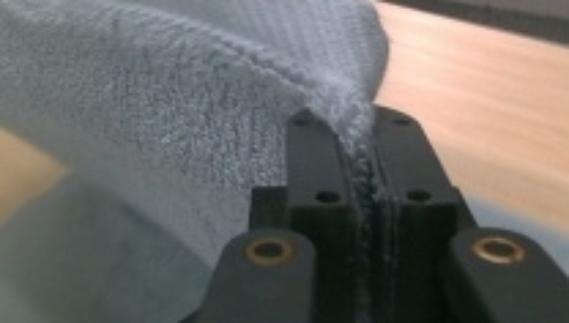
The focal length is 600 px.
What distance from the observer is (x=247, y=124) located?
14.2cm

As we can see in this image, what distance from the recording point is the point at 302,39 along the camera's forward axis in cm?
13.1

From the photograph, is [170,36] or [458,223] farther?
[170,36]

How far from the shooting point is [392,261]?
0.081 m

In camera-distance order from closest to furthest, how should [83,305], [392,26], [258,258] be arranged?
1. [258,258]
2. [83,305]
3. [392,26]

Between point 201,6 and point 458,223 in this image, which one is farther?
point 201,6

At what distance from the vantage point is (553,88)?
0.395 metres

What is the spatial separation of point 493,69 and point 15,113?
0.323 m

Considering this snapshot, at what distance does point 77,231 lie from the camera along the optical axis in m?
0.400

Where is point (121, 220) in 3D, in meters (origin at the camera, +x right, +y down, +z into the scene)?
(-0.107, 0.038, 0.397)

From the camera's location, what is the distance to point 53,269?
14.97 inches

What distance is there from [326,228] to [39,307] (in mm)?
331

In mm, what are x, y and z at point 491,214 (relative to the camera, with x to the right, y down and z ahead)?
(117, 30, 338)

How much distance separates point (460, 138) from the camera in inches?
15.10

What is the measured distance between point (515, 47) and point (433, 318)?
1.315ft

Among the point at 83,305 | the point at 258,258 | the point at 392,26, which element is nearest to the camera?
the point at 258,258

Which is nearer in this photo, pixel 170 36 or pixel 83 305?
pixel 170 36

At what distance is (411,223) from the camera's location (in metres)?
0.078

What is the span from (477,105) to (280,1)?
0.963 feet

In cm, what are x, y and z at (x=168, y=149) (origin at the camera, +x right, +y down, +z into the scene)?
(-3.3, -0.4, 17.1)

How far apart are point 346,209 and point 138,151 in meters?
0.116

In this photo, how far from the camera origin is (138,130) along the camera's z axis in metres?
0.176
